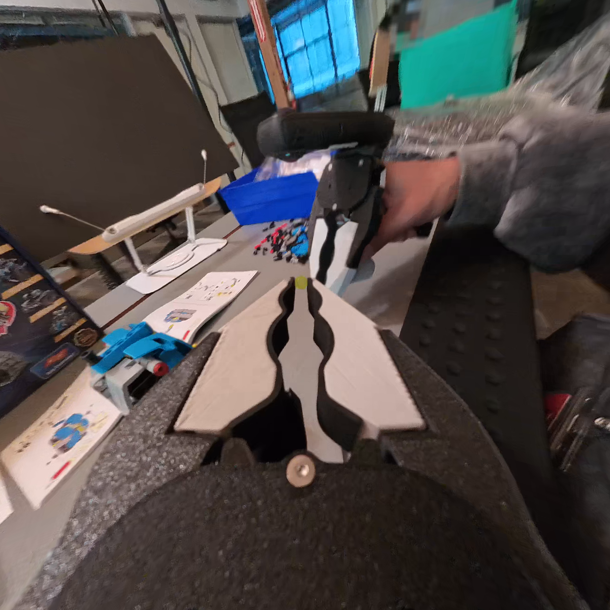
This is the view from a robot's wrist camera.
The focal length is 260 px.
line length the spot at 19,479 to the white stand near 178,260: 0.449 m.
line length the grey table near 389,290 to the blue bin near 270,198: 0.413 m.
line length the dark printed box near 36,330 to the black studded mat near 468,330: 0.543 m.
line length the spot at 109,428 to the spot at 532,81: 1.226 m.
